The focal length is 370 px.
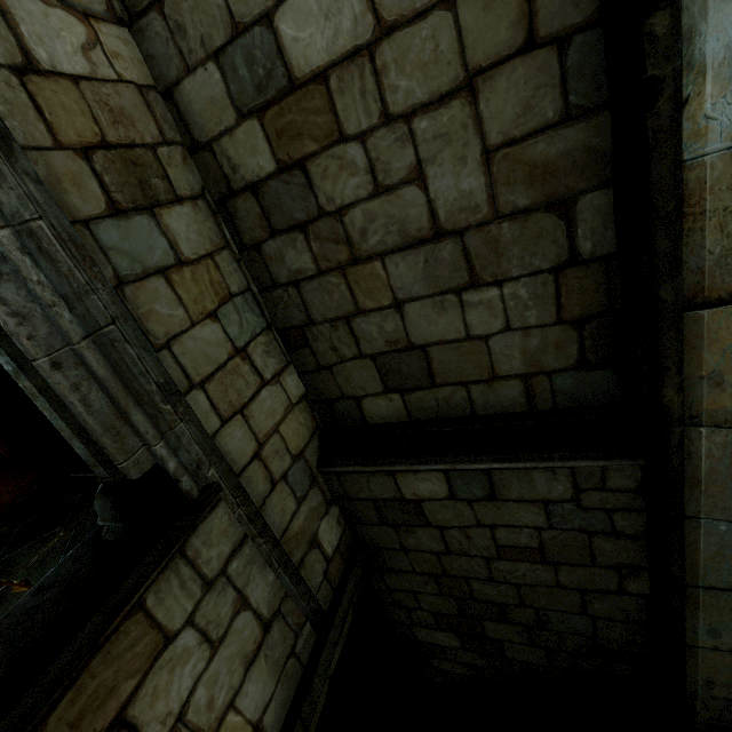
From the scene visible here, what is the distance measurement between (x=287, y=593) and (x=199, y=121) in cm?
351

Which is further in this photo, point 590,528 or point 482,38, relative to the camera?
point 590,528

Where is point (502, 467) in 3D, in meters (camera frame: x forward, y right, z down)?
(2.69, 1.01, 0.74)

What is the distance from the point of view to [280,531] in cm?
290

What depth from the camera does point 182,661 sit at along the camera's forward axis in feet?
6.79

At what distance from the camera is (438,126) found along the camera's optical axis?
2.07 metres

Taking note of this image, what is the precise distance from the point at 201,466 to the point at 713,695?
3.72 meters

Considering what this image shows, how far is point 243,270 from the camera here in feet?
9.70

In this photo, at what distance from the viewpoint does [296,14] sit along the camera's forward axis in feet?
6.63

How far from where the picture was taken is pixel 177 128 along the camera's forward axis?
257 cm

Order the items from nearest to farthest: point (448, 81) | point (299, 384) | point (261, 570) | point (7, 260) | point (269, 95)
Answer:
point (7, 260)
point (448, 81)
point (269, 95)
point (261, 570)
point (299, 384)

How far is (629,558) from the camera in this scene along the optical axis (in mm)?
2775

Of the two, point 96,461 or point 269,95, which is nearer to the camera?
point 96,461

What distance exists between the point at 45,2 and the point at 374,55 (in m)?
1.76

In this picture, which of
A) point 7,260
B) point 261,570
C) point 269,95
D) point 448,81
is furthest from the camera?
point 261,570

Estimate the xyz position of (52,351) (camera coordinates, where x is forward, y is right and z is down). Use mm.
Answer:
(1870, -1604, -73)

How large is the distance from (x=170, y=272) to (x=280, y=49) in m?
1.47

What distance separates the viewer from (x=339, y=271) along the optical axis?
8.94ft

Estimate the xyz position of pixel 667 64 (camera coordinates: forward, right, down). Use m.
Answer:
(1.14, 0.94, -0.94)

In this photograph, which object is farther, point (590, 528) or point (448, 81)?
point (590, 528)

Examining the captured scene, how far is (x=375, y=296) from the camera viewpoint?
2.74 metres

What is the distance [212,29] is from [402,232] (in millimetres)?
1643

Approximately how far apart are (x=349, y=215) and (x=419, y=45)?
3.14ft
